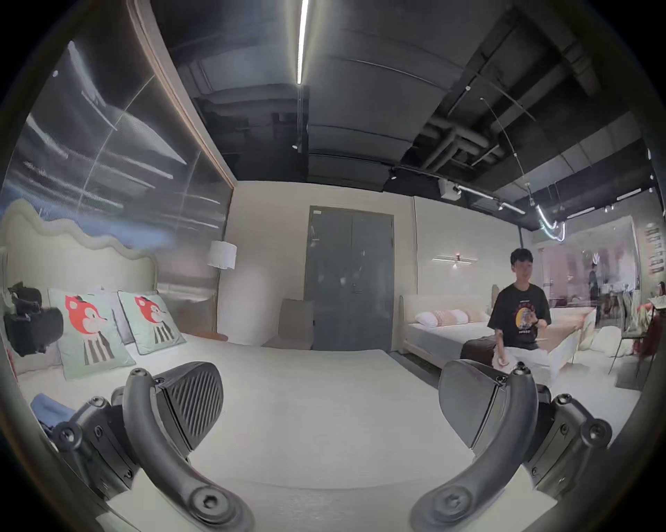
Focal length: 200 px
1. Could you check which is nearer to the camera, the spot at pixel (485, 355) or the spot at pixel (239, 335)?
The spot at pixel (485, 355)
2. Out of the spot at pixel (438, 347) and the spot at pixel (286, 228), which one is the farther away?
The spot at pixel (286, 228)
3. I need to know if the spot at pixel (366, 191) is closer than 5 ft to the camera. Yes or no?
No
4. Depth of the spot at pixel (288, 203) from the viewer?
Around 10.2 ft
